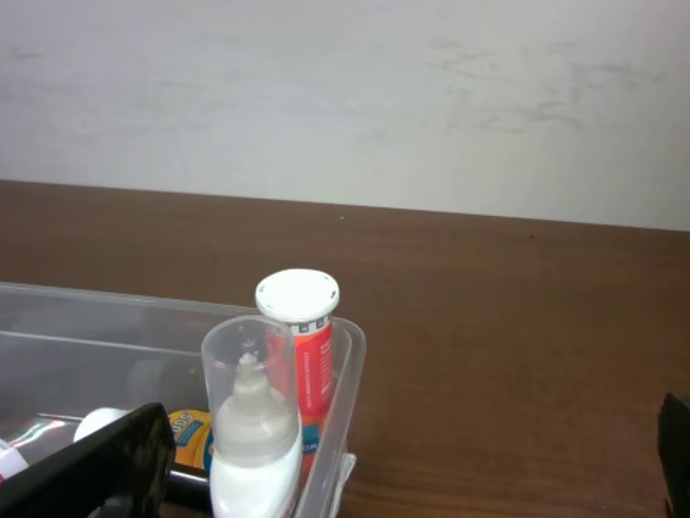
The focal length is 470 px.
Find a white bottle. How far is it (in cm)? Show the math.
Location: (255, 416)
Endpoints: (213, 419), (298, 415)
Size in the image = sqrt((298 - 213)^2 + (419 - 415)^2) = 85 px
True size ≈ 3.1 cm
Distance from the camera = focal length * true size / size in the image = 470 * 3.1 / 85 = 17.1 cm
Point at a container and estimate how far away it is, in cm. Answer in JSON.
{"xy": [58, 353], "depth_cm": 27.5}
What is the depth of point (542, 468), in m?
0.283
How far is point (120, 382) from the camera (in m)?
0.281
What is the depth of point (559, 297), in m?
0.455
